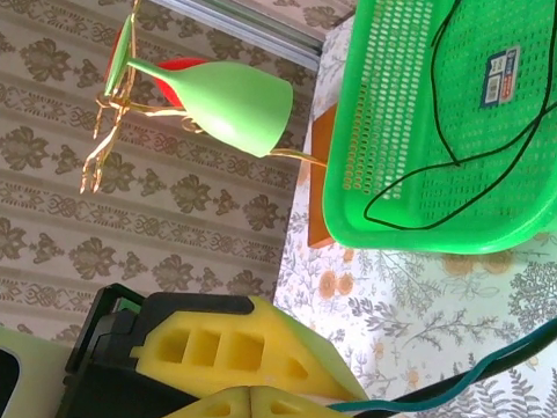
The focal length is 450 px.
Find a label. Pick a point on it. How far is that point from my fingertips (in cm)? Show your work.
Where the fingertips would meet: pixel (251, 408), depth: about 9.3 cm
Label: pixel (503, 65), depth: about 42.8 cm
Ahead = object depth - fingertip depth = 42.8 - 9.3 = 33.5 cm
Right of the fingertips: about 24.5 cm
Down from the fingertips: about -19.9 cm
Straight-line distance = sqrt(ahead^2 + right^2 + down^2) = sqrt(33.5^2 + 24.5^2 + (-19.9)^2) = 46.0 cm
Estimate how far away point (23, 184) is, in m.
0.68
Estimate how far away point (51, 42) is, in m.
0.69
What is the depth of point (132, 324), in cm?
14.1
